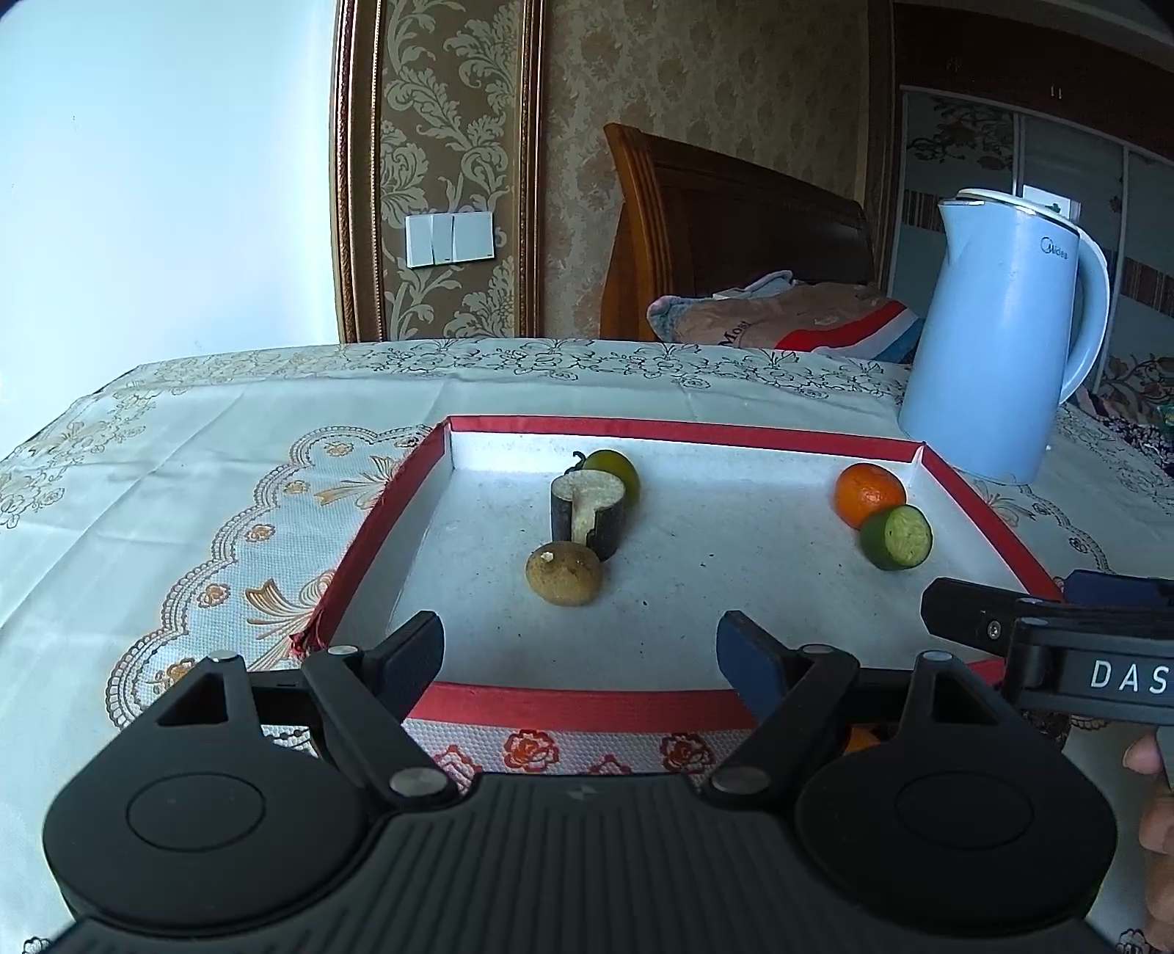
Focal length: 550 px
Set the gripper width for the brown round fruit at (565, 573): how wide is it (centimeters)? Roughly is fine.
I'd estimate 3 centimeters.
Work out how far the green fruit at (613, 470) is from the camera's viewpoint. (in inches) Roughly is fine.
Its depth is about 11 inches.
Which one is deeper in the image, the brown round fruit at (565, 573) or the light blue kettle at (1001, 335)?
The light blue kettle is further away.
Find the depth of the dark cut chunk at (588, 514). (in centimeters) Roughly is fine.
The camera is 24 centimeters from the dark cut chunk at (588, 514).
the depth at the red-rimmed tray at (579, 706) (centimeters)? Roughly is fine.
It's about 16 centimeters away.
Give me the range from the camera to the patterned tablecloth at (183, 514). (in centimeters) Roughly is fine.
I'd estimate 27 centimeters.
